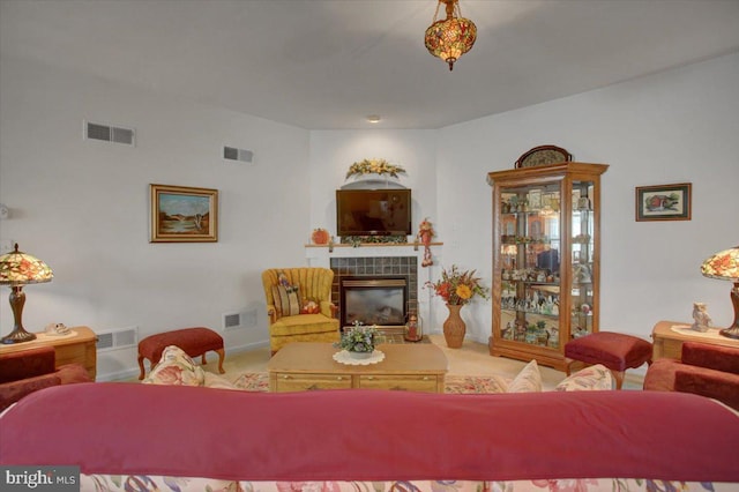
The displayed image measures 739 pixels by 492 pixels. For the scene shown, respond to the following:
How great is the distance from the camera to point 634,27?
2617 mm

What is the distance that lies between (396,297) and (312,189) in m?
2.00

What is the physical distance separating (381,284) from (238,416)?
4351mm

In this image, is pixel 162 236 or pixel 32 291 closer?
pixel 32 291

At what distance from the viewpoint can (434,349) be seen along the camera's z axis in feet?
10.0

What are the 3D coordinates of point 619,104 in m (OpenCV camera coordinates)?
(2.60, -1.47, 3.71)

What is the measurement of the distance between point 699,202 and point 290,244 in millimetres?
4514

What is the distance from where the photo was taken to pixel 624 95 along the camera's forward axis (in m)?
3.68

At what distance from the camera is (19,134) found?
10.3 feet

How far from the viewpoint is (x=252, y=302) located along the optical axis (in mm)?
4691

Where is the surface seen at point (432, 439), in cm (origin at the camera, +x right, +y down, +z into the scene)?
(15, 45, 82)

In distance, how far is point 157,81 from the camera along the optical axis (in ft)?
11.6

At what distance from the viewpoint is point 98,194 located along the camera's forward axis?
3.55 m

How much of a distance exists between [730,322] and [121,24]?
5.54 meters

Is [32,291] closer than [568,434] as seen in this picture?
No

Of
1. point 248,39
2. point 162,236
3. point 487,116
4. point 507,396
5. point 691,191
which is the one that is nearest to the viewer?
point 507,396

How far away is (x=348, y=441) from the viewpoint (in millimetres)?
822

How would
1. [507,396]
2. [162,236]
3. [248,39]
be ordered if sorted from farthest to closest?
[162,236] → [248,39] → [507,396]

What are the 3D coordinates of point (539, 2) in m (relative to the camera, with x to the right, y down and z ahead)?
(1.12, -1.59, 2.35)

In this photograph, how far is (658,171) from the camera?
3506 mm

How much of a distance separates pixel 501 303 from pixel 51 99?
16.6 ft

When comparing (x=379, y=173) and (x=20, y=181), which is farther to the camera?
(x=379, y=173)

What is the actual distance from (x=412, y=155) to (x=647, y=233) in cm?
295
